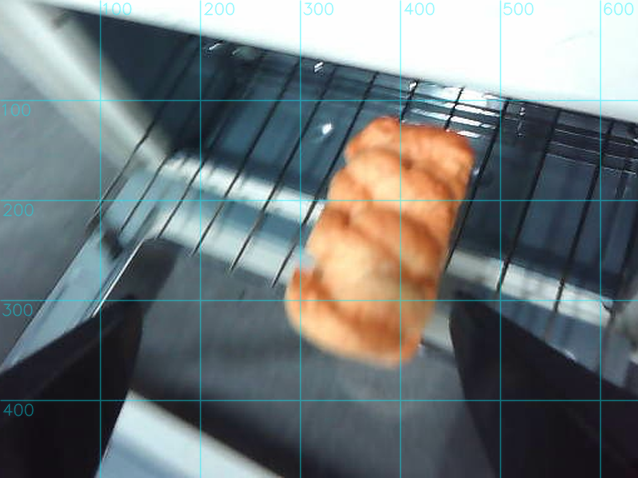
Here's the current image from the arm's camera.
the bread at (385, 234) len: 0.10 m
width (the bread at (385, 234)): 0.05 m
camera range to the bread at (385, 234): 0.21 m
